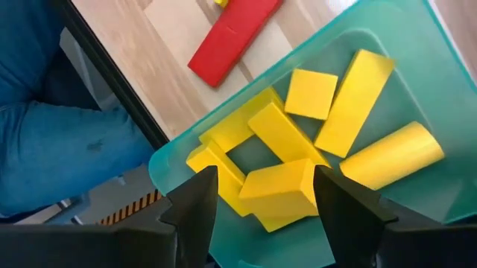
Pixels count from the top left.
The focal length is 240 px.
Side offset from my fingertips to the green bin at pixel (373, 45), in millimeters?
81 mm to the right.

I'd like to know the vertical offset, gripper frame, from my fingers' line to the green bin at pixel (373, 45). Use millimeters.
56 mm up.

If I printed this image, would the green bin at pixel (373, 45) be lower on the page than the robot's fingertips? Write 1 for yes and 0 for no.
0.

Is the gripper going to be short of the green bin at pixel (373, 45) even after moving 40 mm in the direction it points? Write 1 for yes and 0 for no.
1

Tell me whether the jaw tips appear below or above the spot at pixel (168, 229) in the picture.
Above.

